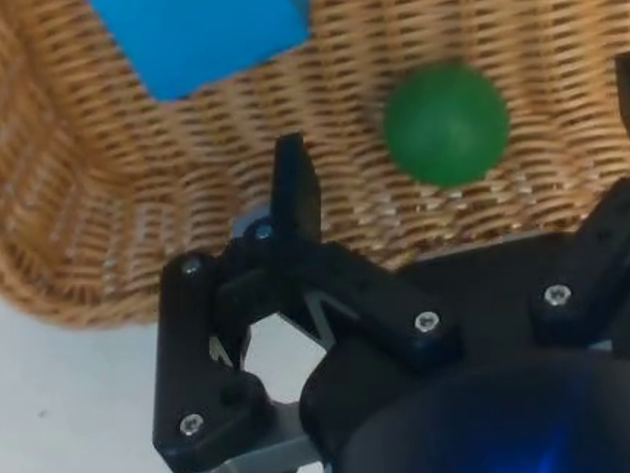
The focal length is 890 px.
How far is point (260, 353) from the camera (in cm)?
43.2
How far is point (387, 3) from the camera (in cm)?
30.1
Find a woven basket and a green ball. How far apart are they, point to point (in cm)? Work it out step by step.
Woven basket: pixel (65, 182), depth ≈ 32.8 cm
Green ball: pixel (446, 120), depth ≈ 29.6 cm
Gap in the image plane ≈ 13.8 cm
Depth gap = 32.8 - 29.6 = 3.2 cm
Total distance = √(gap in the image plane² + depth gap²) = √(13.8² + 3.2²) = 14.2 cm
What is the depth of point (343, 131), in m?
0.336
